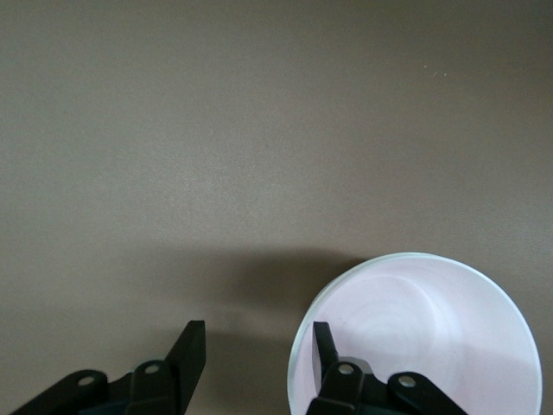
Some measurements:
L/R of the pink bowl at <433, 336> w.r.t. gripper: Right
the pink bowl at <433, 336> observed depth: 196 millimetres
